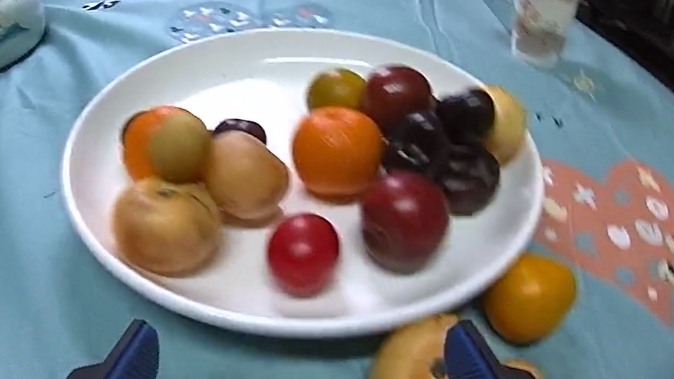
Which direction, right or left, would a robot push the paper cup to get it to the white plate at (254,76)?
Left.
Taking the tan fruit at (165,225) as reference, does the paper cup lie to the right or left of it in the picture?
Right.
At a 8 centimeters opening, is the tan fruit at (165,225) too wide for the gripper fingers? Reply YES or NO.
NO.
